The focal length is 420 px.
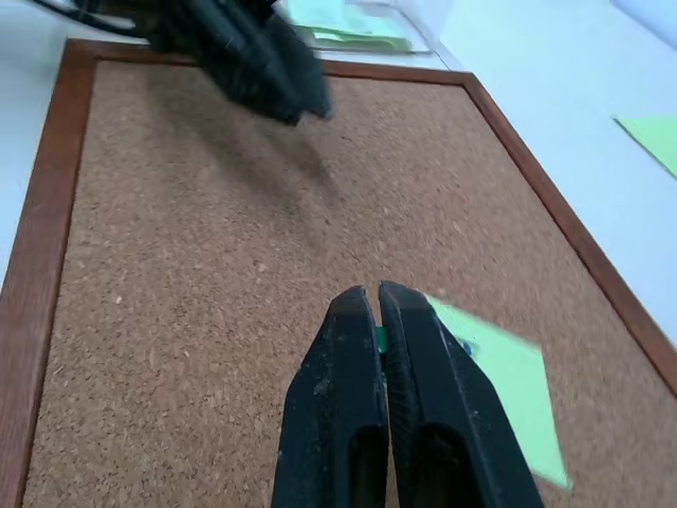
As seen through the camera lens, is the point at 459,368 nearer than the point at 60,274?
Yes

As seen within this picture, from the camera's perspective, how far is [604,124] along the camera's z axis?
1.215 ft

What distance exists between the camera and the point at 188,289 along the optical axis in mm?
172

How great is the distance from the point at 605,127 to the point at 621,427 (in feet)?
0.961

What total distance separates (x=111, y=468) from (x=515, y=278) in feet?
0.641

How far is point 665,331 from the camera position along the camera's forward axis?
0.229 meters

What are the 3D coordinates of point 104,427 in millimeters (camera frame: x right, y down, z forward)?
(-76, 56, 136)

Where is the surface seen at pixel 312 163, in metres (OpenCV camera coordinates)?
(-0.012, -0.053, 0.235)

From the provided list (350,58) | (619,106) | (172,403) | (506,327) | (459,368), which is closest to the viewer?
(459,368)

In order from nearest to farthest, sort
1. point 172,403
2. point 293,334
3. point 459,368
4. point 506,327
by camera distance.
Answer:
point 459,368
point 172,403
point 293,334
point 506,327

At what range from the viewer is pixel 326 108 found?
174 mm

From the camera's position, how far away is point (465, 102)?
31.7 centimetres

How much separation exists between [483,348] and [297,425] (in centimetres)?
14.6

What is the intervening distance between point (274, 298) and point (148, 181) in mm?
87

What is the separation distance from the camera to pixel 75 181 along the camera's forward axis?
0.623 ft

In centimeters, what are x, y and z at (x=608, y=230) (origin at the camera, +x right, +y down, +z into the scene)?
(18.5, -1.8, 27.7)

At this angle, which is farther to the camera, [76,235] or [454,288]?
[454,288]

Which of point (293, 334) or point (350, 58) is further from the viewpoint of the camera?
point (350, 58)

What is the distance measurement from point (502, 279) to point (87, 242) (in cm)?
19.7

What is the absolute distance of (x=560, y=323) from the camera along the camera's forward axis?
0.206 meters

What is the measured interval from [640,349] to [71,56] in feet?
1.156

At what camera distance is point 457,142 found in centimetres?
28.0

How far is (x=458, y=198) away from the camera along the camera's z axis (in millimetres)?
246
